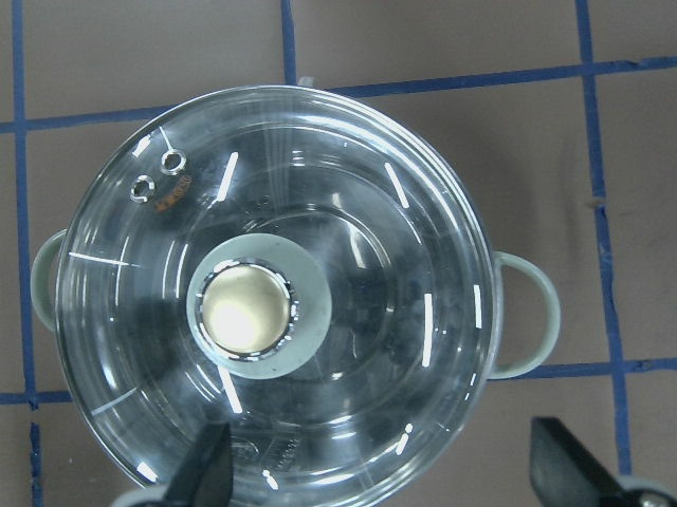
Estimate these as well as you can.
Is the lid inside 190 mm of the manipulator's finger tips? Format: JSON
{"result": true}
